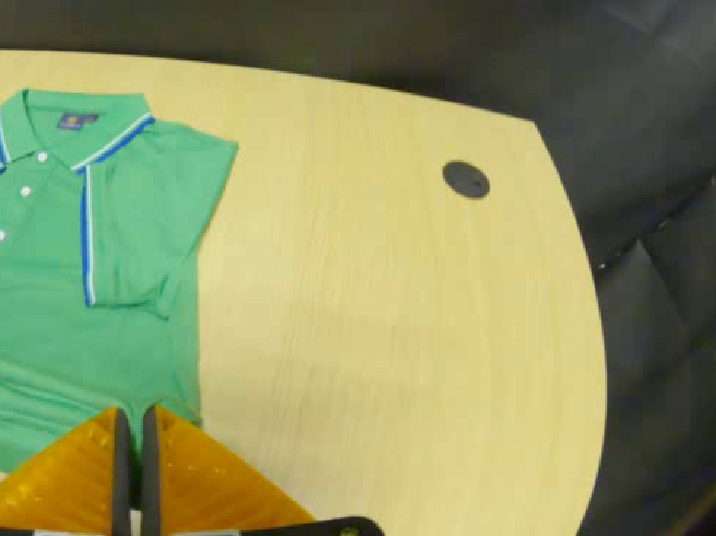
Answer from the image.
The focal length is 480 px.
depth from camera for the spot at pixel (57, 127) Somewhere near 379 mm.
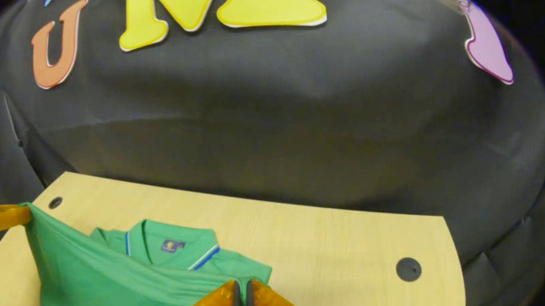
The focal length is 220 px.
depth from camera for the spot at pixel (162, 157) Somewhere near 409 mm.
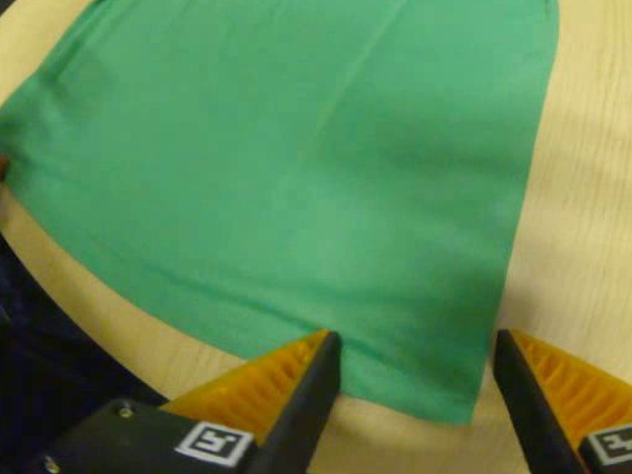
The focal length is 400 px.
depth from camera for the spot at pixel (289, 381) Somewhere near 121 mm.
